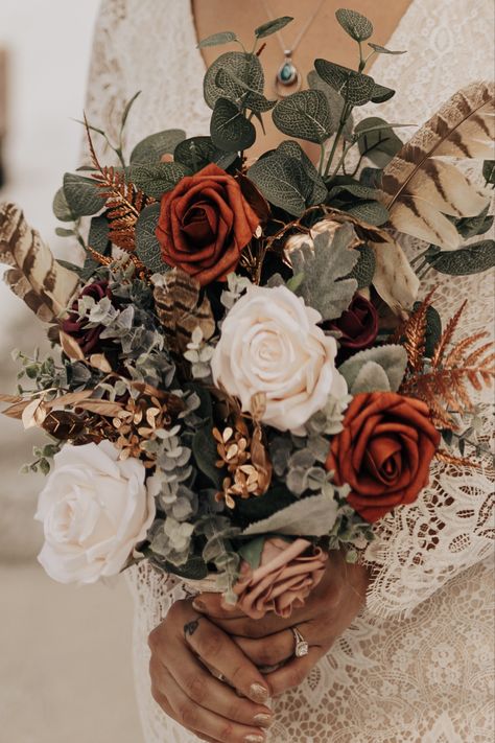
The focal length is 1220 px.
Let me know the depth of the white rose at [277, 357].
67.6 cm
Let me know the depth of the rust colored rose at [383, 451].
67.8 cm
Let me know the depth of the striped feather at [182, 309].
73.1 cm
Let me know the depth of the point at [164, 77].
103.9 cm
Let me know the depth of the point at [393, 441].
68.2 cm
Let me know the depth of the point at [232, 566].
71.2 cm
